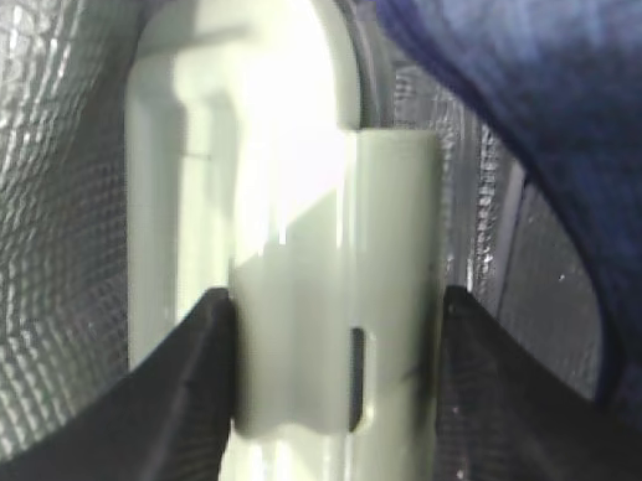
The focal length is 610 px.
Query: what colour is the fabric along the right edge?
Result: dark blue
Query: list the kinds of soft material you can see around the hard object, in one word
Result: fabric
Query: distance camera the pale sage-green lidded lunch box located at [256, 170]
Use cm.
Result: roughly 9.6 centimetres
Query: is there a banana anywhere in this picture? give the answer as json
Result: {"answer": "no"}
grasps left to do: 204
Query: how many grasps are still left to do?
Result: there are 204 grasps left to do.
